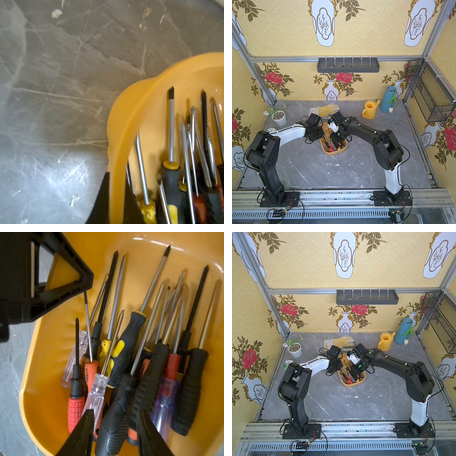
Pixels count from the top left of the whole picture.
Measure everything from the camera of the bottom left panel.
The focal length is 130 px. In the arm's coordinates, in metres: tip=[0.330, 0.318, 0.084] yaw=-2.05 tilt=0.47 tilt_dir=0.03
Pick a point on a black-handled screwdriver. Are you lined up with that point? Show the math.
Black-handled screwdriver: pixel (112, 433)
Spot straight below the gripper: (119, 396)
Offset right in the image ≈ -0.005 m
Offset up in the image ≈ -0.030 m
Image right, in the arm's axes = (cos(yaw), sin(yaw)) = (cos(-2.05), sin(-2.05)) = (-0.461, -0.887)
Image up, in the arm's axes = (-sin(yaw), cos(yaw)) = (0.887, -0.461)
Move = offset right × image right + offset up × image up = -0.005 × (-0.461, -0.887) + (-0.030) × (0.887, -0.461) = (-0.024, 0.018) m
New position = tip + move = (0.330, 0.318) + (-0.024, 0.018) = (0.306, 0.336) m
Distance to move = √((-0.024)² + 0.018²) = 0.030 m
Lined up (within 0.02 m)? 0.030 ≥ 0.02, so no
